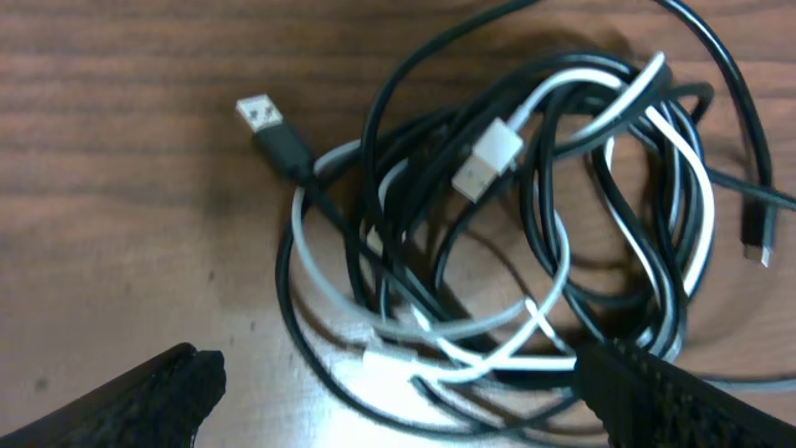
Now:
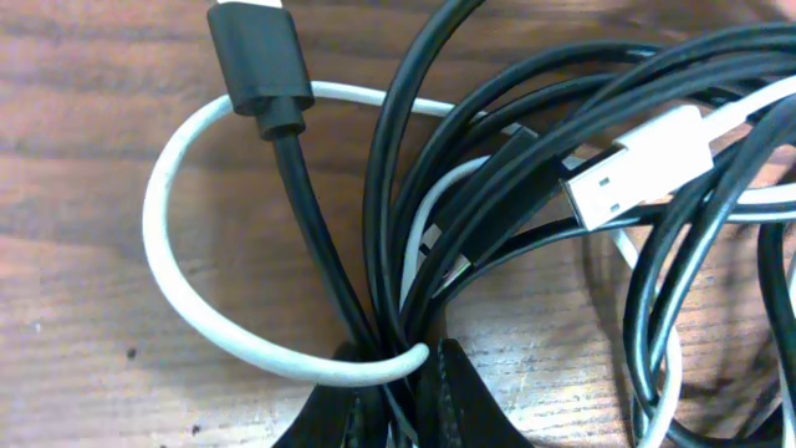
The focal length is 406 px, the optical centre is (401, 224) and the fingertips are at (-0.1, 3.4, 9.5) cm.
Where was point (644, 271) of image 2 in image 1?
[524, 200]
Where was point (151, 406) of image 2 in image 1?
[224, 310]
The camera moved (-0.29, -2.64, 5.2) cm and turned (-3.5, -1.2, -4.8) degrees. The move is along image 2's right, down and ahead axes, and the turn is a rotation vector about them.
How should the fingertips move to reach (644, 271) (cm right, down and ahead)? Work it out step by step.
Same point in image 1: (524, 200)
Lens distortion: small
Without the rotation = (524, 200) rotated by (3.5, 1.2, 4.8) degrees = (537, 186)
Parallax in x = 537 − 644 = -107 px
Pixels from centre = 537 − 401 = 136 px
Depth = (focal length × move right − pixels from centre × move ahead) ÷ parallax = (406 × (-0.29) − 136 × 5.2) ÷ (-107) = (-117.74 − 707.2) ÷ (-107) = -824.94 ÷ (-107) = 7.7 cm
Right of the camera = (x − centre x) × depth ÷ focal length = (644 − 401) × 7.7 ÷ 406 = 4.6 cm
Down from the camera = (y − centre y) × depth ÷ focal length = (271 − 224) × 7.7 ÷ 406 = 0.9 cm
From the fingertips = (right, down, depth) − fingertips = (4.6, 0.9, 7.7) − (-0.1, 3.4, 9.5) = (4.7, -2.5, -1.8) cm
Would closing now pinch that exact spot? no
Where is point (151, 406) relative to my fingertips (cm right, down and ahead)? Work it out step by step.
Same point in image 1: (224, 310)
Lens distortion: small
Without the rotation = (224, 310) rotated by (3.5, 1.2, 4.8) degrees = (230, 269)
Parallax in y = 269 − 406 = -137 px
Pixels from centre = 269 − 224 = 45 px
Depth = (focal length × move down − pixels from centre × move ahead) ÷ parallax = (406 × (-2.64) − 45 × 5.2) ÷ (-137) = (-1071.84 − 234) ÷ (-137) = -1305.84 ÷ (-137) = 9.5 cm
Right of the camera = (x − centre x) × depth ÷ focal length = (151 − 401) × 9.5 ÷ 406 = -5.8 cm
Down from the camera = (y − centre y) × depth ÷ focal length = (406 − 224) × 9.5 ÷ 406 = 4.3 cm
From the fingertips = (right, down, depth) − fingertips = (-5.8, 4.3, 9.5) − (-0.1, 3.4, 9.5) = (-5.7, 0.9, 0.0) cm
Would closing now pinch that exact spot? no
